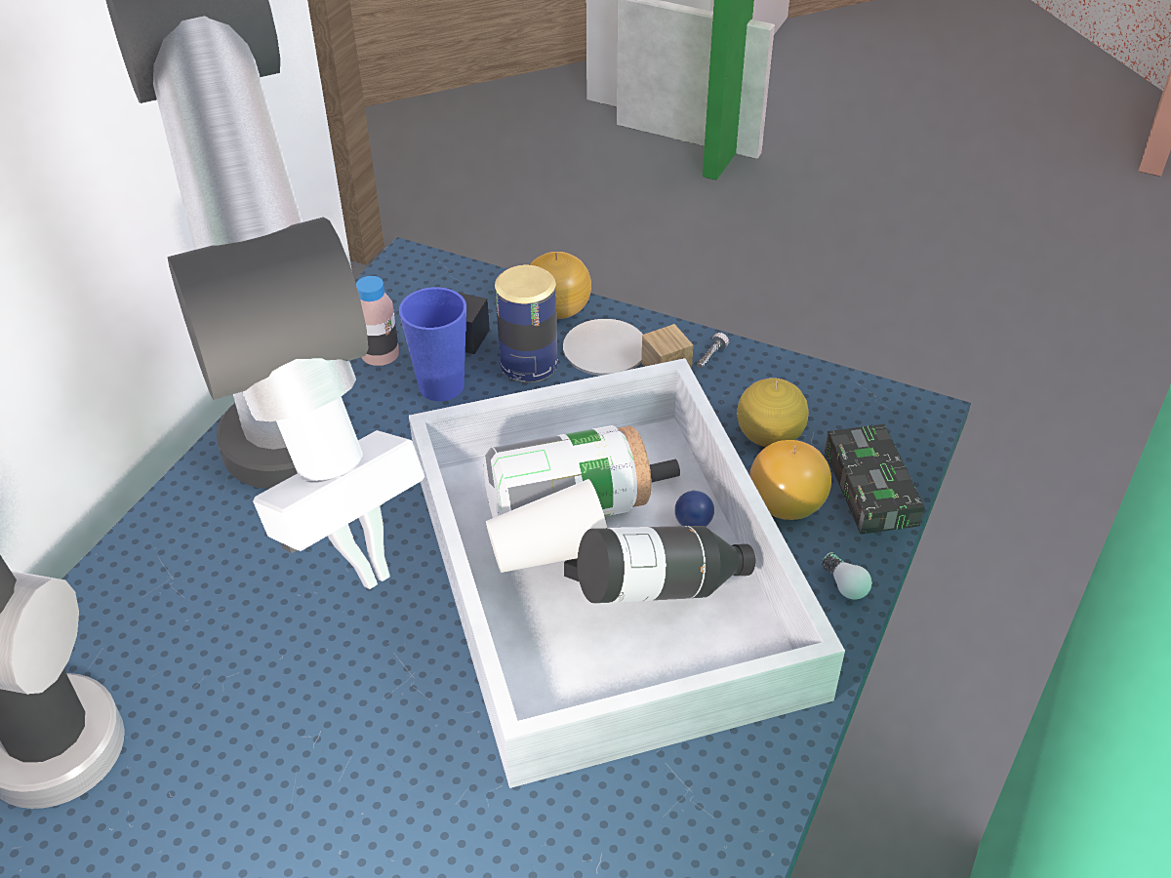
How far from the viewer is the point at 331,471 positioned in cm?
93.5

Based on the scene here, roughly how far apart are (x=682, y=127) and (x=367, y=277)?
2.118 meters

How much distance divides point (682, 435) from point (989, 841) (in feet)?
2.706

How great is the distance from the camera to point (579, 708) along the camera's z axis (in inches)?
42.11

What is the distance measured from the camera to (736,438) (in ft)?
4.602

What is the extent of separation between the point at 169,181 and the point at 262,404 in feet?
1.895

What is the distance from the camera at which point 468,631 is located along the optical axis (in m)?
1.168

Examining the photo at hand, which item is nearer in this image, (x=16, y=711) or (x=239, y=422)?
(x=16, y=711)

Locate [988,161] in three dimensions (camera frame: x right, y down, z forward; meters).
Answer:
(1.042, -0.719, 3.355)

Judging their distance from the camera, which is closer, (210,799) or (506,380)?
(210,799)

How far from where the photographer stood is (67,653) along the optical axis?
103.4 centimetres

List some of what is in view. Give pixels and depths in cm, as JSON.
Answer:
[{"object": "bolt", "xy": [717, 343], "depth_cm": 149.6}, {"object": "cup", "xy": [437, 343], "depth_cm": 137.9}]

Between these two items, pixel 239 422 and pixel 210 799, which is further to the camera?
pixel 239 422

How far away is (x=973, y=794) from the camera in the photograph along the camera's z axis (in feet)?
6.730

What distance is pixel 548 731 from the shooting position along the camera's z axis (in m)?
1.059

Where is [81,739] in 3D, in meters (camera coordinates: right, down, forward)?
(-0.427, 0.255, 1.098)

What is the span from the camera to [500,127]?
3.490 m

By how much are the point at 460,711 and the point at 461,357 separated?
42.4 cm
